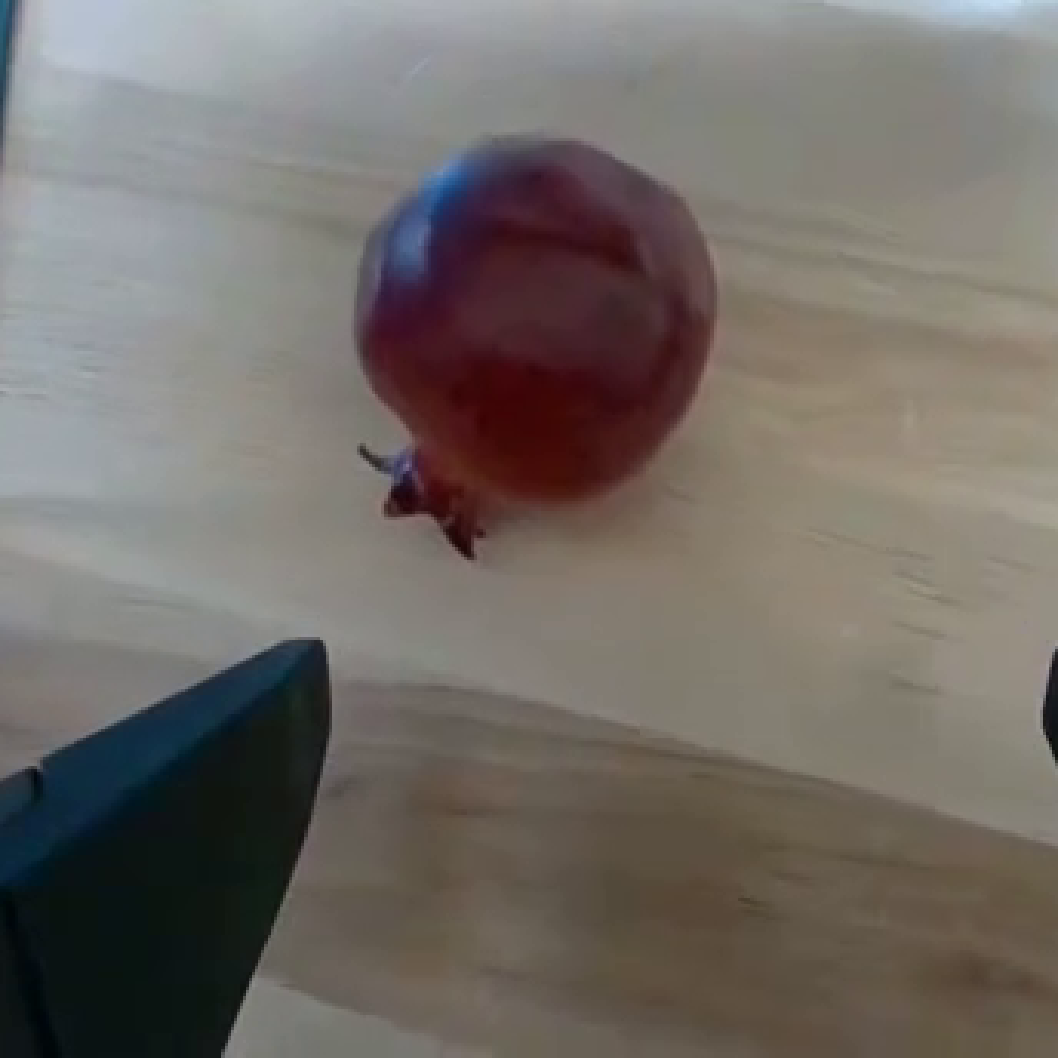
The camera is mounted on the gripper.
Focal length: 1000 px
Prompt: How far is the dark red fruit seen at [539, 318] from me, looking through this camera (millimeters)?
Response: 119 millimeters, roughly.

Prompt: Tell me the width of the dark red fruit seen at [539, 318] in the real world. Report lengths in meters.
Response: Just about 0.045 meters.

